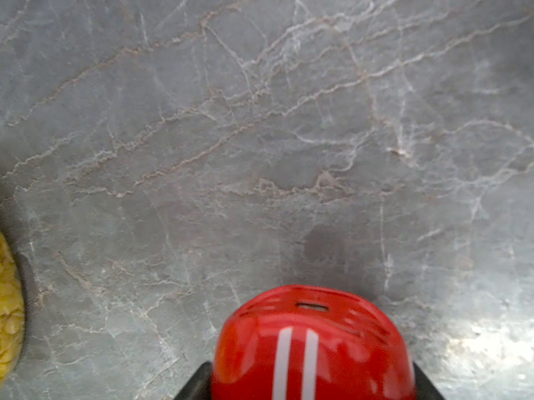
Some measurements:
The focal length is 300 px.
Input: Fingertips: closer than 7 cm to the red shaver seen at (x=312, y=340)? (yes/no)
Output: yes
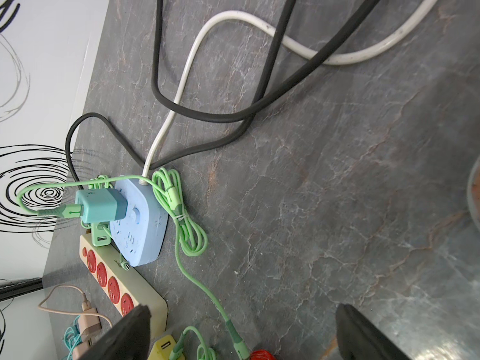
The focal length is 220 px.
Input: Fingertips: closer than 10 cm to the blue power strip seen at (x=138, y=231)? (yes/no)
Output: no
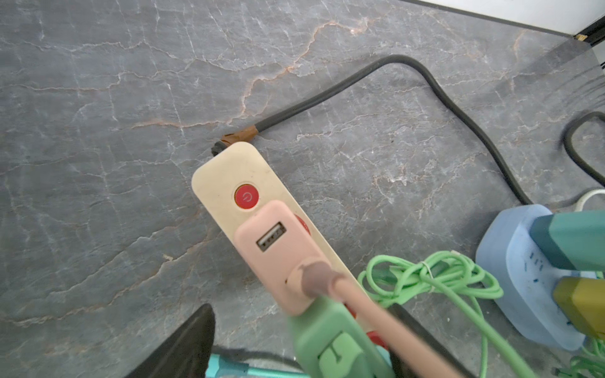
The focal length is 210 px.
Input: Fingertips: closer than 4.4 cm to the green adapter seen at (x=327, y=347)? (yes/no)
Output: yes
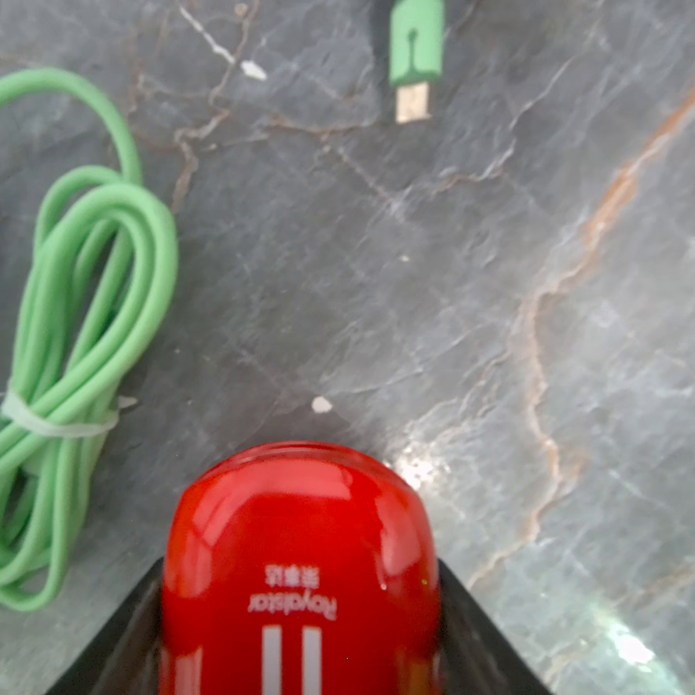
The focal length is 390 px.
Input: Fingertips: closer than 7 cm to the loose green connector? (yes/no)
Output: no
